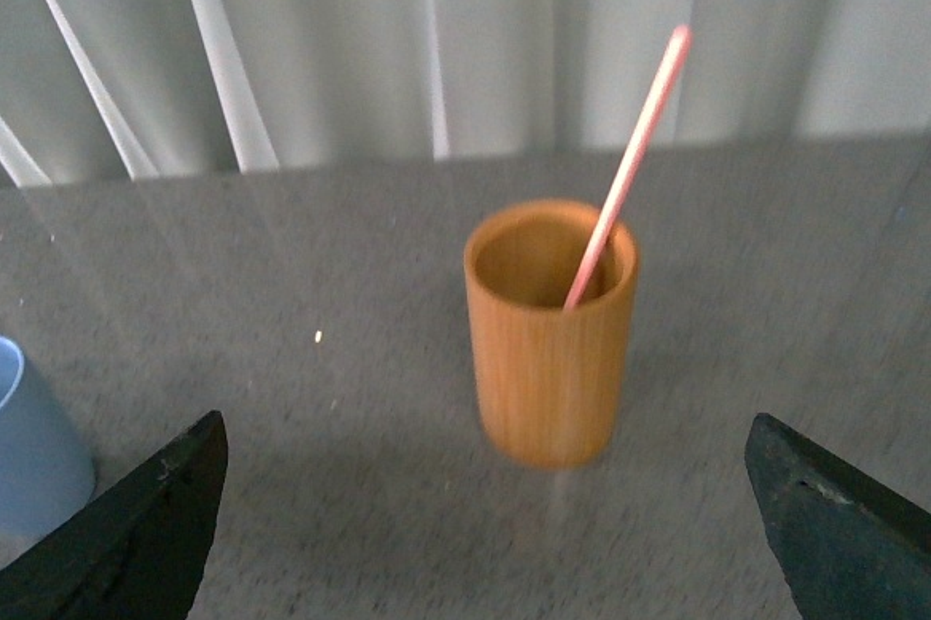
If your gaze crosses the photo side to side and lands on the slim pink chopstick at (x=681, y=39) later than the blue cup at (x=0, y=458), which edge is it heading toward, right or left?
Right.
Someone named the side of the slim pink chopstick at (x=681, y=39) that the blue cup at (x=0, y=458) is on and got it wrong. Which side did they name, left or right?
Right.
With y pointing up, when moving the mouse from the slim pink chopstick at (x=681, y=39) to the blue cup at (x=0, y=458), is the vertical offset negative or positive?
Negative.
